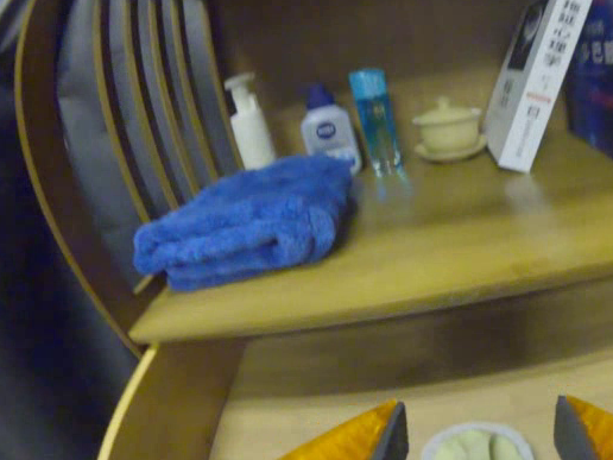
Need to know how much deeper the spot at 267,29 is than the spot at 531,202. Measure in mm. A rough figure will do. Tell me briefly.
Looks like 223 millimeters.
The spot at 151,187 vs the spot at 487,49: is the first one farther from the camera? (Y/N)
N
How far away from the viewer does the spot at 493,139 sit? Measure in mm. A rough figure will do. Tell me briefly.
Somewhere near 376 millimeters.
